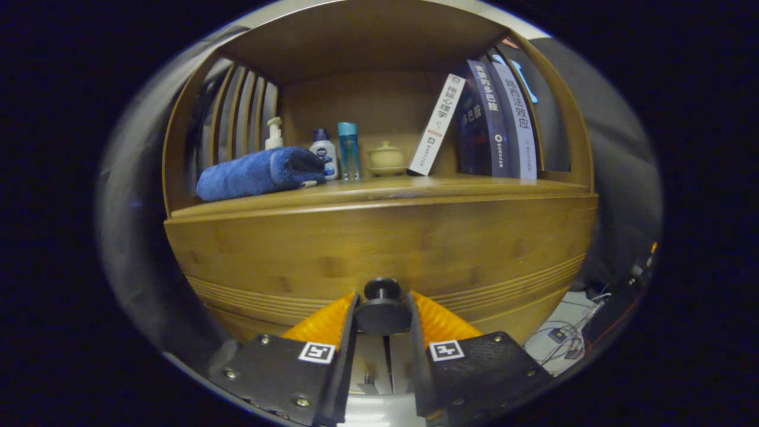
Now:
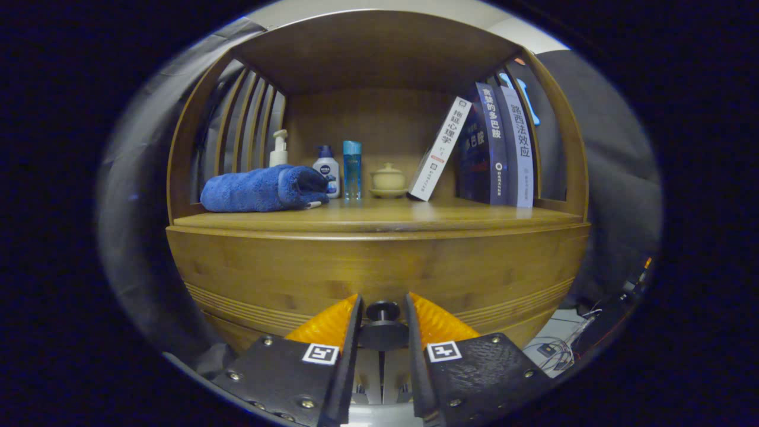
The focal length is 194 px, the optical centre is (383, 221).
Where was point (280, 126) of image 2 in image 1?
[273, 115]
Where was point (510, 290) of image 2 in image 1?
[520, 263]
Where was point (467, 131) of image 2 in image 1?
[463, 107]
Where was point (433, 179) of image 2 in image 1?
[432, 153]
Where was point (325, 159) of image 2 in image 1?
[321, 142]
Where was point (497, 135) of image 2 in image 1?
[493, 108]
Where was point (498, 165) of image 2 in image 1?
[497, 136]
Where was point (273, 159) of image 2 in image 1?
[268, 146]
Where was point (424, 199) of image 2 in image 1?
[424, 173]
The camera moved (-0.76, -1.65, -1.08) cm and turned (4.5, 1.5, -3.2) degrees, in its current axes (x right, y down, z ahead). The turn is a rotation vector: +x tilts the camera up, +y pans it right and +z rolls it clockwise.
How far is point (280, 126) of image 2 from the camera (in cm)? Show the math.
Same point in image 1: (273, 115)
Lens distortion: too large to triangulate
Depth ≈ 42.4 cm
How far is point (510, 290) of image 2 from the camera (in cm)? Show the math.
Same point in image 1: (520, 263)
Lens distortion: too large to triangulate
Depth ≈ 15.6 cm
